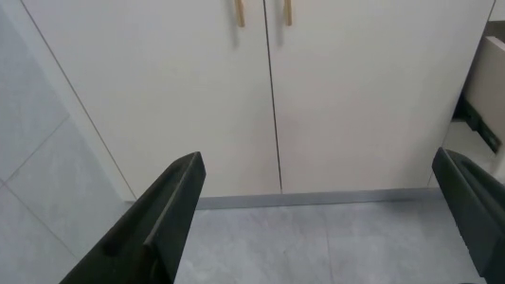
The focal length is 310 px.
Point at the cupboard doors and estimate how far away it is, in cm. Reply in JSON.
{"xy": [279, 85], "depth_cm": 64.7}
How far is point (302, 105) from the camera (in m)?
0.684
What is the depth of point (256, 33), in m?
0.567
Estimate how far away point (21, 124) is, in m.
0.529
